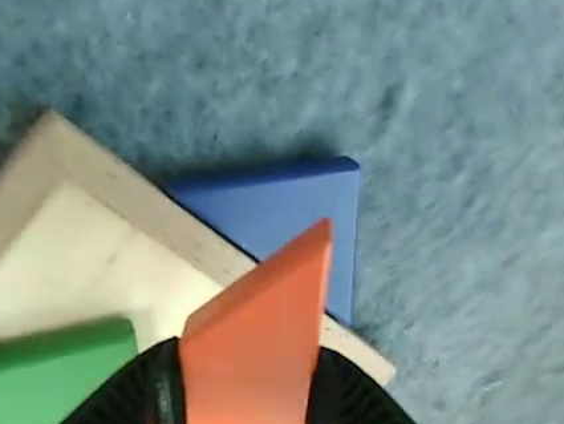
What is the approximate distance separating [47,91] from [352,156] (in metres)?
0.074

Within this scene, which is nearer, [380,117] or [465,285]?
[380,117]

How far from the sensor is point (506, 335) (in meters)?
0.207

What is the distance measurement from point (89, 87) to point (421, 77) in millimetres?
82

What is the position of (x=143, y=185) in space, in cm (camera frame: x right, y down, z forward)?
(-2.9, -0.6, 12.6)

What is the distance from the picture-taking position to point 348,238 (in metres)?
0.153

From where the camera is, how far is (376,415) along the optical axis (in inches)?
3.87

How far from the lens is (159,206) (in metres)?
0.129

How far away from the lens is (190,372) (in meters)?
0.112

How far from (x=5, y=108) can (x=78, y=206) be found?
23 mm

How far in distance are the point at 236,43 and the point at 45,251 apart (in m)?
0.061

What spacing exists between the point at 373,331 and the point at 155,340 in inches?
2.70

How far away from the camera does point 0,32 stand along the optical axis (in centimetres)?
11.4

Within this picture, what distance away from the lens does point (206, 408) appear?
0.116 metres

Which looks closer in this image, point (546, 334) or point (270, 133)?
point (270, 133)

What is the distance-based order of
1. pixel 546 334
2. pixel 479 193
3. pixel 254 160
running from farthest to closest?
pixel 546 334, pixel 479 193, pixel 254 160

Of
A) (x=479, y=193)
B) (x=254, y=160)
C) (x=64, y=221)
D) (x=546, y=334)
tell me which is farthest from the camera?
(x=546, y=334)

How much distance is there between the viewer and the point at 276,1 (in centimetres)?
13.4

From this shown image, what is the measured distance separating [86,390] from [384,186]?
0.091 metres

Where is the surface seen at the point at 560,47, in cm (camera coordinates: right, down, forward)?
(7.7, -4.5, 17.1)

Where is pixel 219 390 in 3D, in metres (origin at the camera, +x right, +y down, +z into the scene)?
(-0.012, 0.035, 0.114)

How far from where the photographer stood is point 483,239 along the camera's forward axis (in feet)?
0.609

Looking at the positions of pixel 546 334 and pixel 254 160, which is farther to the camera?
pixel 546 334
